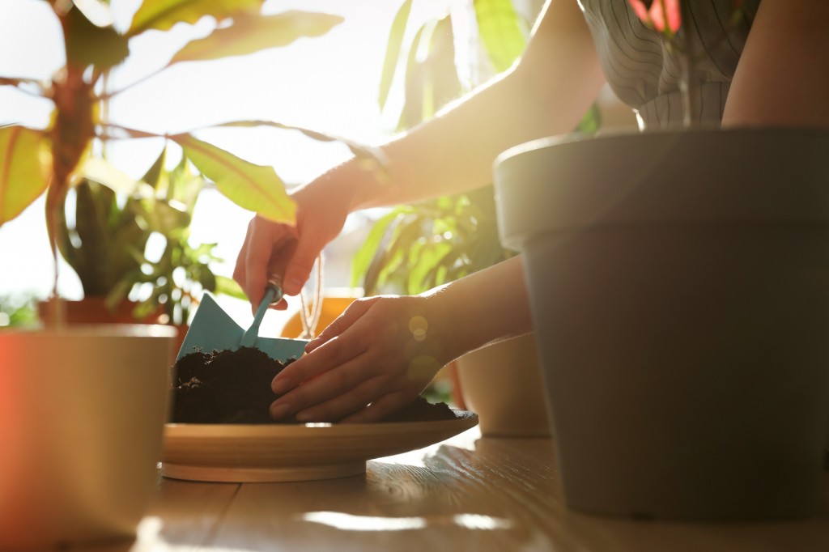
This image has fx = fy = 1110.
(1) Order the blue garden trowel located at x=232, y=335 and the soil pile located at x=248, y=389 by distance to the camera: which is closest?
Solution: soil pile
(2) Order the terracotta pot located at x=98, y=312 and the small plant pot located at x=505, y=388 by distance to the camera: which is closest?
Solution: small plant pot
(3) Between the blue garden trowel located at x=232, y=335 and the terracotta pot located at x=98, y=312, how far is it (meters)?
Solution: 0.532
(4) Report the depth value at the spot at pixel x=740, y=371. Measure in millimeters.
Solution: 717
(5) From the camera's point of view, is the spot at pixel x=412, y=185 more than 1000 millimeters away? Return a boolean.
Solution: True
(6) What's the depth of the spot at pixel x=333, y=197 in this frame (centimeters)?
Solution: 111.6
